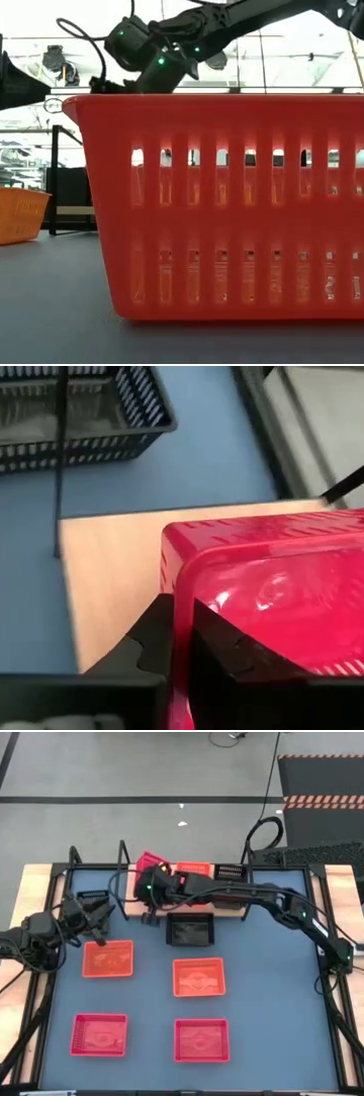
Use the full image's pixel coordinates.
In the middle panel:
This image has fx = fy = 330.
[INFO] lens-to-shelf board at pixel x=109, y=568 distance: 182 millimeters
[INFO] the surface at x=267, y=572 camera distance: 146 millimeters
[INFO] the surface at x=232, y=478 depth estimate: 301 millimeters
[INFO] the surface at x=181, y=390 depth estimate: 316 millimeters
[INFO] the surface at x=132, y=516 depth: 200 millimeters
